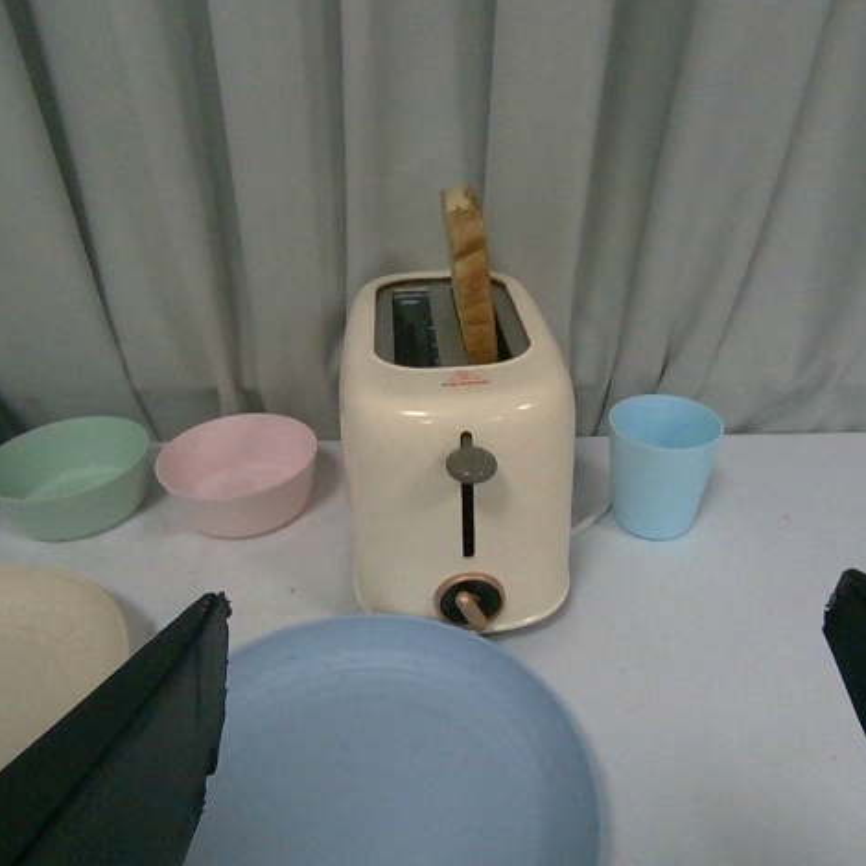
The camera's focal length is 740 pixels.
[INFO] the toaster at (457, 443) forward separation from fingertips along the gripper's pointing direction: 23 cm
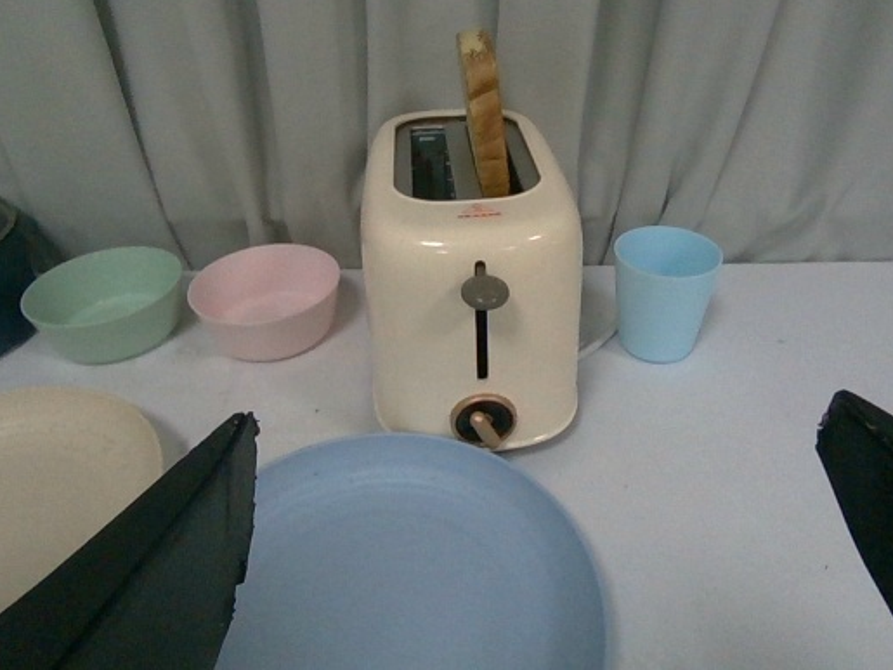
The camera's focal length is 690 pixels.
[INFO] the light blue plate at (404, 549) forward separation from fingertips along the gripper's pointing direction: 17 cm
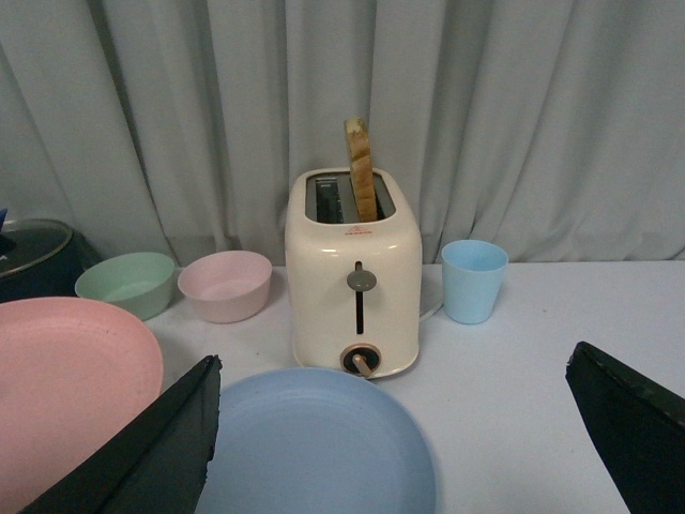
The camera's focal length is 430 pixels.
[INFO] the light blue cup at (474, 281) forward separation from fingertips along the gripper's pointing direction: 33 cm
